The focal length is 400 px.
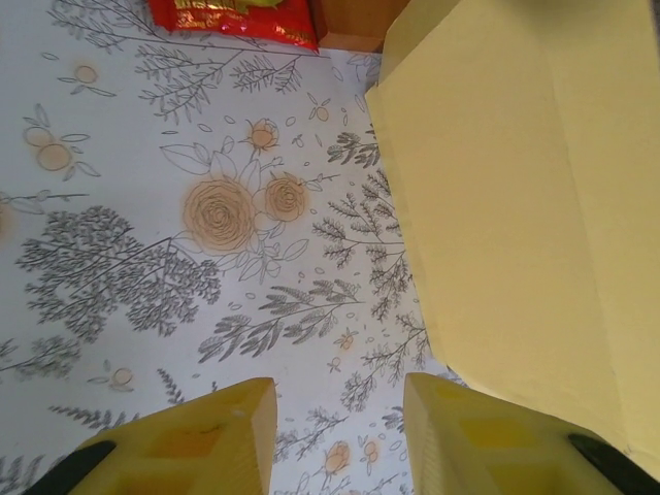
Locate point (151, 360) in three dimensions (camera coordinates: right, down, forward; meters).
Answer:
(-0.087, 0.054, 0.190)

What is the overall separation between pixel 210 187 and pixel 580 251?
0.579 ft

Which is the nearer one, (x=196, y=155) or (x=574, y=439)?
(x=574, y=439)

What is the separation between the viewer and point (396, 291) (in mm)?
286

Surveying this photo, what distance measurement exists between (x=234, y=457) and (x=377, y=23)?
286 millimetres

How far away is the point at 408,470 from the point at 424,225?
0.562ft

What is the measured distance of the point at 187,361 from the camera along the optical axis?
0.200 metres

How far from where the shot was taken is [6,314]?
0.161m

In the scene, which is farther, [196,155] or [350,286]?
[350,286]

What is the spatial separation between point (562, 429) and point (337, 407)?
200mm

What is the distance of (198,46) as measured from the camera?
217 millimetres

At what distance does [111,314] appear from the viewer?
0.599 ft

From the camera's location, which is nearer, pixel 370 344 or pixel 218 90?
pixel 218 90

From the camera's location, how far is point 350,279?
0.862ft

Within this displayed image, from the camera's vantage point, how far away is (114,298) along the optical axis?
7.24 inches

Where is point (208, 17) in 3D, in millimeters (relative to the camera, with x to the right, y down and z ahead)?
(-65, -121, 208)

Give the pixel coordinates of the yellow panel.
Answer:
[536,206]

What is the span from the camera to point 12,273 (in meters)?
0.163
